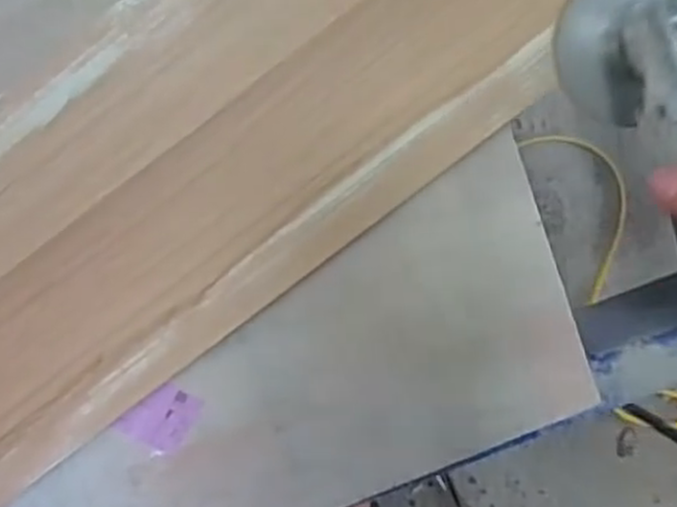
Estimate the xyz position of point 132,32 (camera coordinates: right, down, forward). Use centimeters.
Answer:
(-10.9, -11.8, 36.9)

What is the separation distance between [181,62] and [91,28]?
0.051m

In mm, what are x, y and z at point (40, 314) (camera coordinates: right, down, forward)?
(-164, 33, 389)

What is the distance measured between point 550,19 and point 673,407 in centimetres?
95.8

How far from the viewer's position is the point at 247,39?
1.243 ft

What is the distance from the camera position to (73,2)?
366mm

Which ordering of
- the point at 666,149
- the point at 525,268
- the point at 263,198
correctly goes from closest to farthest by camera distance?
the point at 666,149 → the point at 263,198 → the point at 525,268

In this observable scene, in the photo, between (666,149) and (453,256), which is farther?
(453,256)

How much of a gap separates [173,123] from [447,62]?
0.154 metres

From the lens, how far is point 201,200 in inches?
15.58

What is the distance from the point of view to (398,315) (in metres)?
0.441

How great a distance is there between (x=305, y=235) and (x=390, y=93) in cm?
9.2

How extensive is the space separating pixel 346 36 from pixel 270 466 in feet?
0.840

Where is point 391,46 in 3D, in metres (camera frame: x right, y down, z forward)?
(0.028, -0.114, 0.396)

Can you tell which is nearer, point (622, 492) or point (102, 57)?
point (102, 57)

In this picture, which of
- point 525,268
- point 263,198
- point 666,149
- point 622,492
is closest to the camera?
point 666,149

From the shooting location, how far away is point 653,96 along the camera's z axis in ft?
1.200

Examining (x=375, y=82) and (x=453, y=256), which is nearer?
(x=375, y=82)

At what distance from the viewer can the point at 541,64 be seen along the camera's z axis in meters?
0.411

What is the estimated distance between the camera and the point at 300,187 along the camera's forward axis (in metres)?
0.404

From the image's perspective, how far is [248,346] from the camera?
427 millimetres

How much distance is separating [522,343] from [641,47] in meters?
0.185

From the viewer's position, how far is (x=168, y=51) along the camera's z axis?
1.223 feet
